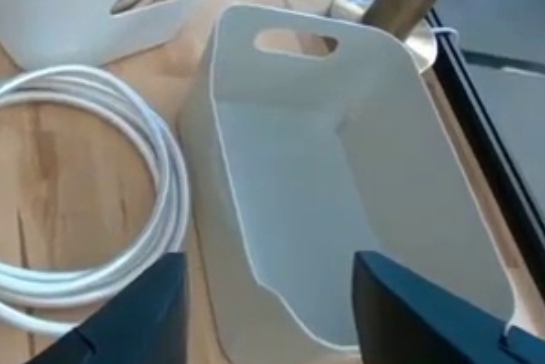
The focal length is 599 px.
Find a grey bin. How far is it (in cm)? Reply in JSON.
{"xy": [332, 168], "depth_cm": 40.9}
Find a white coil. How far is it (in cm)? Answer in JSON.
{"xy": [48, 205], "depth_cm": 31.0}
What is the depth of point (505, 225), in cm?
46.1
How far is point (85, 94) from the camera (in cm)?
34.2
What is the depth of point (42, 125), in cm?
33.2
